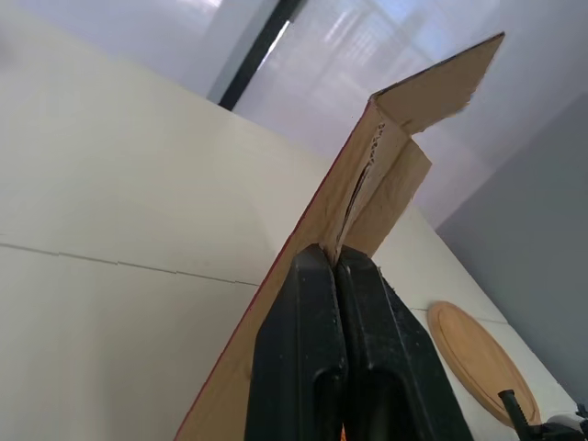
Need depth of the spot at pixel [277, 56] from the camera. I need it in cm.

85.7

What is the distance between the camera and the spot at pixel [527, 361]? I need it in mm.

654

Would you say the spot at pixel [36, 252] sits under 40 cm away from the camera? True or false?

True.

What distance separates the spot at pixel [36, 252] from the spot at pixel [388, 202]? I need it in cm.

22.5

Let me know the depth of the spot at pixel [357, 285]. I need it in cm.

7.1

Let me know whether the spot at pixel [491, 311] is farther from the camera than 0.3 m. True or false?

True.

